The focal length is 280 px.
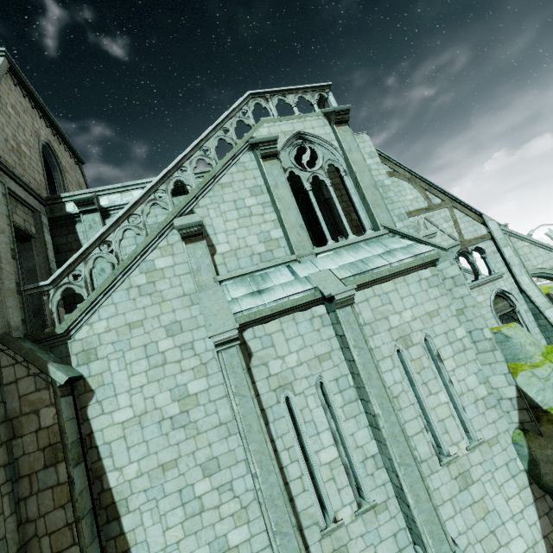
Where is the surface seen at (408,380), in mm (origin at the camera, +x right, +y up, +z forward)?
(3611, -2854, 7578)

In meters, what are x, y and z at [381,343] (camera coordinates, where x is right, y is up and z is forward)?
(2.92, -1.86, 7.69)

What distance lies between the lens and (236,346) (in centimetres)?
639

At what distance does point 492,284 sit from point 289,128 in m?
12.7

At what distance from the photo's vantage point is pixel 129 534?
637cm

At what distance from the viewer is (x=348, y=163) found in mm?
10086

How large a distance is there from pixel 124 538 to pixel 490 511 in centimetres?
888

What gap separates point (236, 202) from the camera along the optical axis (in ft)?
30.0

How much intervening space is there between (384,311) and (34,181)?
43.8ft

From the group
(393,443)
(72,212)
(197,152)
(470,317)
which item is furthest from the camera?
(72,212)

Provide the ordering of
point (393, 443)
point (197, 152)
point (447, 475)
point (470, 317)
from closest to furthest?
1. point (393, 443)
2. point (447, 475)
3. point (470, 317)
4. point (197, 152)

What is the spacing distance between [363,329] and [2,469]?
819 centimetres

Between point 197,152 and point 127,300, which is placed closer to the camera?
point 127,300

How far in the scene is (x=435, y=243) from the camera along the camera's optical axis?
8.61 metres

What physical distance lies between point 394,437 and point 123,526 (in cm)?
662

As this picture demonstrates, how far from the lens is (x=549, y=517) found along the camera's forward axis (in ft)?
23.3

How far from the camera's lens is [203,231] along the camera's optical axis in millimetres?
8672

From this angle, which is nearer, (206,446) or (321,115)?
(206,446)

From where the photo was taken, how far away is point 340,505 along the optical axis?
643 cm

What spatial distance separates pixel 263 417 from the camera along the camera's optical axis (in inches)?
261

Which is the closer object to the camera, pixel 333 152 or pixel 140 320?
pixel 140 320

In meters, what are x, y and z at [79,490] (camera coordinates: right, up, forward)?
(-4.31, -4.69, 6.07)

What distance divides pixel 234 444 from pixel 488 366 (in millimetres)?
7473
